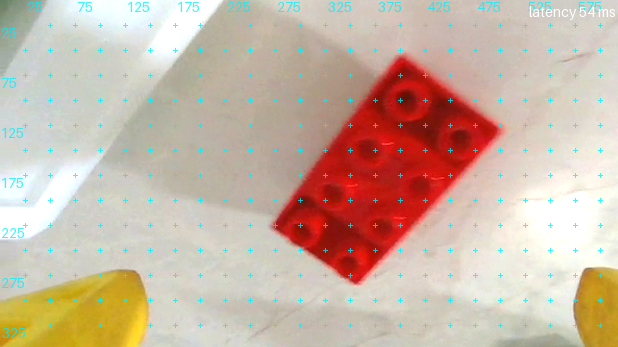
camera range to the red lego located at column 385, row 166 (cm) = 12
